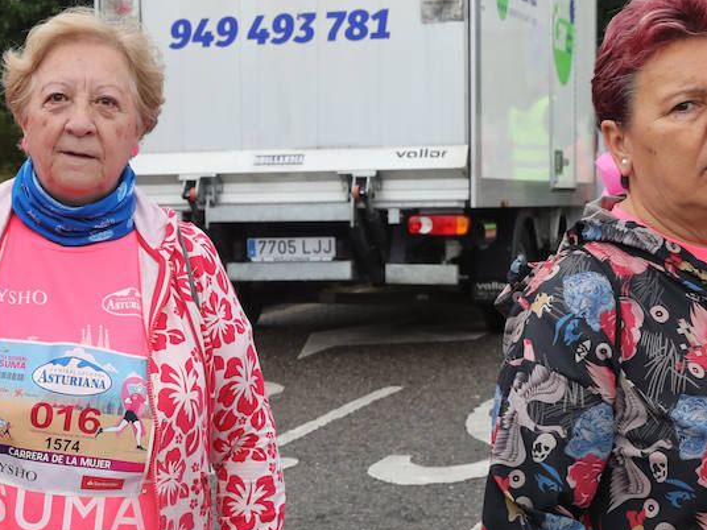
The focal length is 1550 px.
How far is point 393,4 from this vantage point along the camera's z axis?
407 inches

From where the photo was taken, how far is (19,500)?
96.1 inches

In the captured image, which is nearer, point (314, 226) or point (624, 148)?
point (624, 148)

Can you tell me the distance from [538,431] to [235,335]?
71 cm

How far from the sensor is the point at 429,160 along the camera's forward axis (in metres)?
10.4

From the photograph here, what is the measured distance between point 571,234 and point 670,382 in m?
0.29

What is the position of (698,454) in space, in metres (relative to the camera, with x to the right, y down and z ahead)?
(0.44, 0.25, 2.07)

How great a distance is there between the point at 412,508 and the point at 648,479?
4.58m

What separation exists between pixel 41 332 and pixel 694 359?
3.31ft

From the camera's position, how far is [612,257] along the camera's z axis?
2.17 m

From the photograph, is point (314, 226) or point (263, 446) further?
point (314, 226)

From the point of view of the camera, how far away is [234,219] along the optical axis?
10464mm

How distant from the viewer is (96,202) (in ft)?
8.32

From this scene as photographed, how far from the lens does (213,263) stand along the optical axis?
267 cm

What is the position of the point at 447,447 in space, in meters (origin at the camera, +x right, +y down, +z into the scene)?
(0.47, 0.92, 7.84)

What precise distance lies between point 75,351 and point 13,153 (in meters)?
31.7

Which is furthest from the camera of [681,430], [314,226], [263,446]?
[314,226]

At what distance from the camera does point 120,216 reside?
2.55 meters

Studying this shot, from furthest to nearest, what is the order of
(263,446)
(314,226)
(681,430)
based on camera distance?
(314,226) → (263,446) → (681,430)

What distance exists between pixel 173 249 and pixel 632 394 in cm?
85

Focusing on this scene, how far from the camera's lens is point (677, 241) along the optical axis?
2.24 meters

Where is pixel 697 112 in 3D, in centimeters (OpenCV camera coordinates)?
(48, -21, 224)
